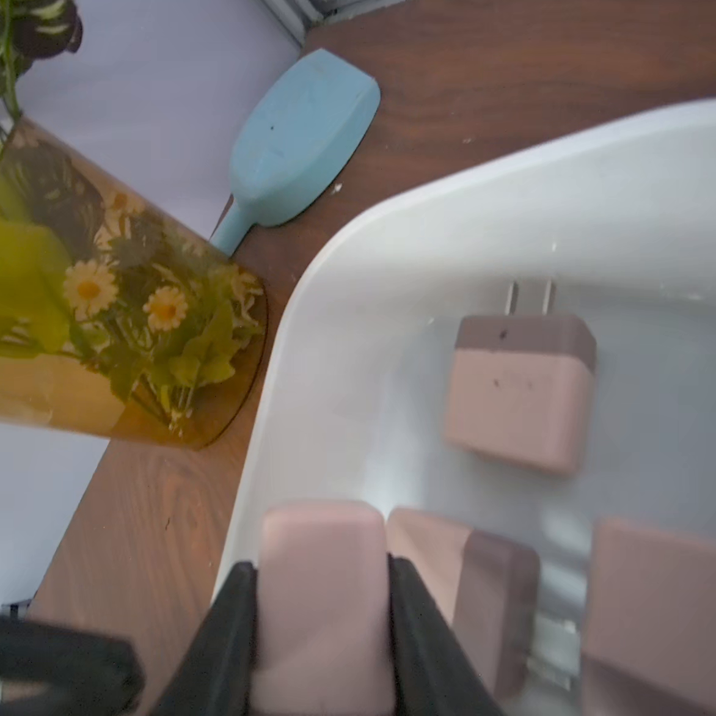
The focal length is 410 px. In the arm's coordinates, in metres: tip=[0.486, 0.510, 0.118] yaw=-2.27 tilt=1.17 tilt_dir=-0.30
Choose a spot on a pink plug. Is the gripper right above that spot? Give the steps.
Pink plug: at (321, 650)
Spot straight below the gripper: (308, 586)
Gap right in the image ≈ 0.010 m
Gap up in the image ≈ -0.011 m
Image right, in the arm's axes = (cos(yaw), sin(yaw)) = (cos(-2.27), sin(-2.27)) = (-0.644, -0.765)
Image up, in the arm's axes = (-sin(yaw), cos(yaw)) = (0.765, -0.644)
Move = gap right · image right + gap up · image up = 0.010 · (-0.644, -0.765) + (-0.011) · (0.765, -0.644) = (-0.015, -0.001) m
Goal = tip + move = (0.486, 0.510) + (-0.015, -0.001) = (0.471, 0.509) m
Distance to move = √((-0.015)² + (-0.001)²) = 0.015 m
Lined up (within 0.02 m)? 0.015 < 0.02, so yes
